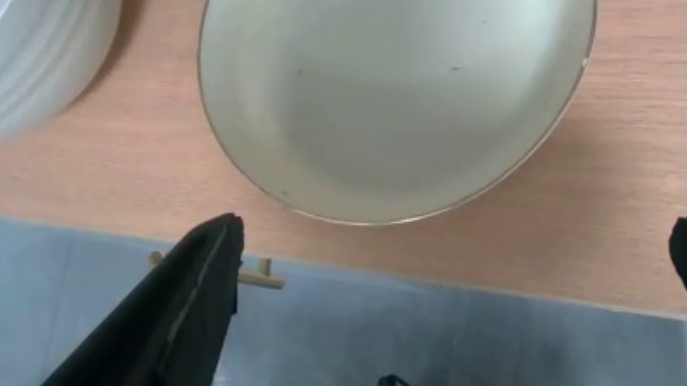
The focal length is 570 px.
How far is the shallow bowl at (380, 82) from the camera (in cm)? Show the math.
Physical size ≈ 14.3 cm
Edge pixels: (199, 82), (578, 82)
Apparent size = 578 - 199 = 379 px
Depth = focal length * physical size / apparent size = 570 * 14.3 / 379 = 21.5 cm
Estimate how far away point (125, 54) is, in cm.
27.0
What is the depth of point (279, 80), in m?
0.242
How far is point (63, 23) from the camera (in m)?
0.205
